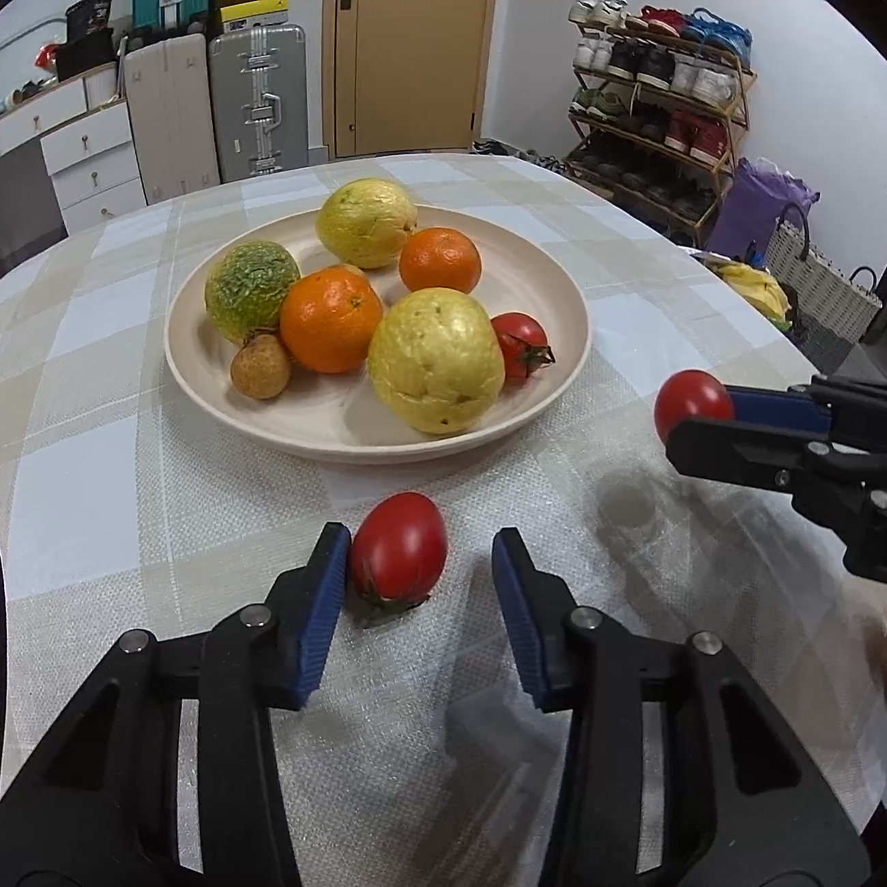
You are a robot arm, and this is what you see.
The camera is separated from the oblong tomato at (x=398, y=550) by 0.11 m.
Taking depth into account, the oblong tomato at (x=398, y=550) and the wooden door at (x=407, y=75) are 2.31 m apart.
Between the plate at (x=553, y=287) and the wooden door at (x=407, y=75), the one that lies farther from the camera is the wooden door.
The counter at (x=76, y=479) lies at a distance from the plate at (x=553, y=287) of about 0.25 m.
